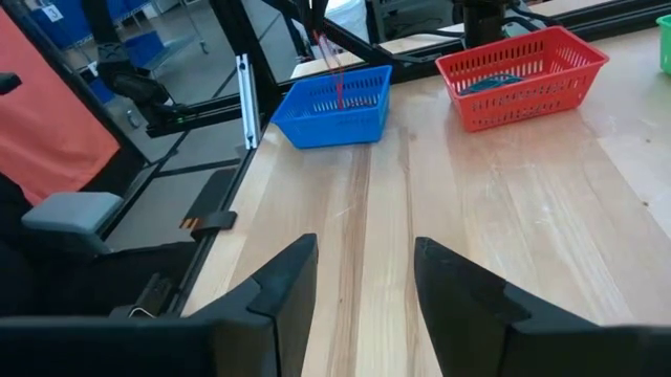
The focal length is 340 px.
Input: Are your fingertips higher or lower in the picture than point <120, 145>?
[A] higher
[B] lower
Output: B
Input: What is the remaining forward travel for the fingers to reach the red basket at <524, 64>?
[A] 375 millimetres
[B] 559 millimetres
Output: A
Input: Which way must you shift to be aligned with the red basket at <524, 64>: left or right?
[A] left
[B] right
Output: B
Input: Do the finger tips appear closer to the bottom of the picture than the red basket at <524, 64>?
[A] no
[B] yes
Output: B
